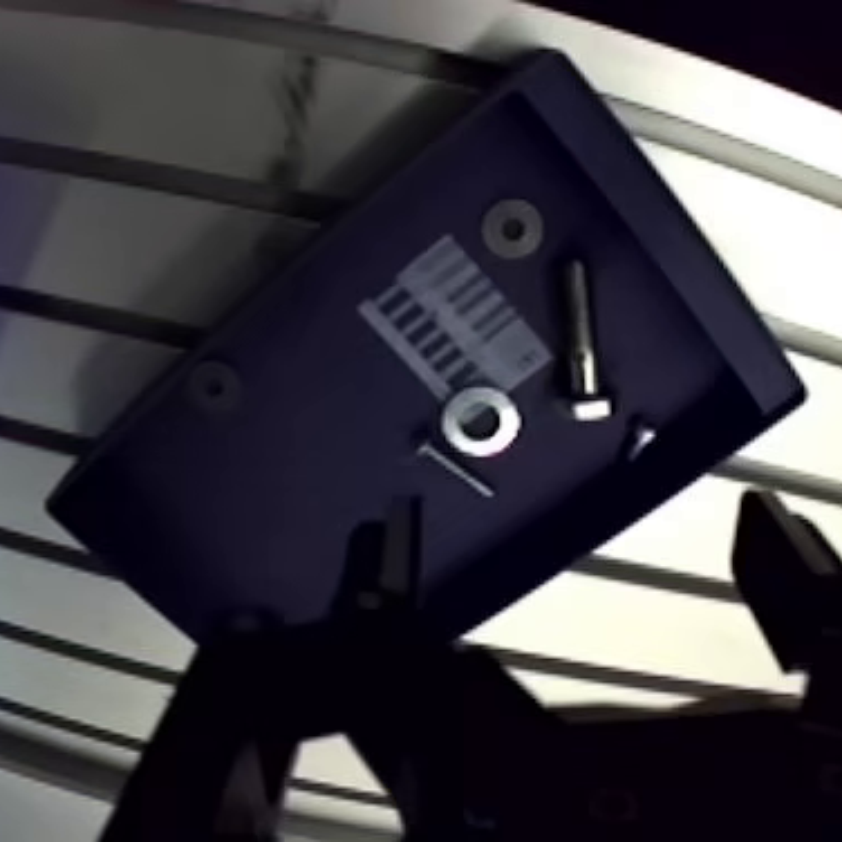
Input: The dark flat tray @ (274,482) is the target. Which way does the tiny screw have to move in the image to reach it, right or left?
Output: left
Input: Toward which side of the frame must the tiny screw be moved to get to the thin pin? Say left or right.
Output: left
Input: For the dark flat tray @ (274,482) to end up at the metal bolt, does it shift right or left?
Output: right
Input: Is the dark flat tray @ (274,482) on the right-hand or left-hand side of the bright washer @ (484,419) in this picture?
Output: left
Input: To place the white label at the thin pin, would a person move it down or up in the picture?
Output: down
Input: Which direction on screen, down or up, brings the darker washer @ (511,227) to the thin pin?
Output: down
